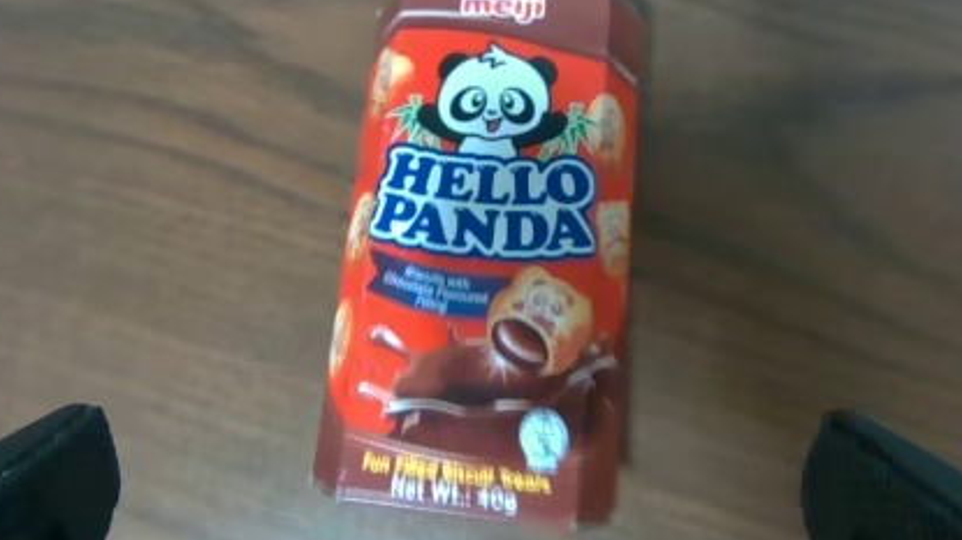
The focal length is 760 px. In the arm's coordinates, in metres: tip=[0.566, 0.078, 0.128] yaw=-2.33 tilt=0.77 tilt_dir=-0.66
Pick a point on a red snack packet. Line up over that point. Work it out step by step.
Red snack packet: pixel (476, 402)
Going straight down, the gripper lands at: (480, 438)
Gap right in the image ~ 0.000 m
Gap up in the image ~ 0.009 m
Image right, in the arm's axes = (cos(yaw), sin(yaw)) = (cos(-2.33), sin(-2.33)) = (-0.688, -0.725)
Image up, in the arm's axes = (-sin(yaw), cos(yaw)) = (0.725, -0.688)
Move = gap right * image right + gap up * image up = 0.000 * (-0.688, -0.725) + 0.009 * (0.725, -0.688) = (0.007, -0.006) m
Goal = tip + move = (0.566, 0.078) + (0.007, -0.006) = (0.573, 0.072) m
Length of the move = sqrt(0.007**2 + (-0.006)**2) = 0.009 m
Lined up to begin with (within 0.02 m)? 0.009 < 0.02, so yes
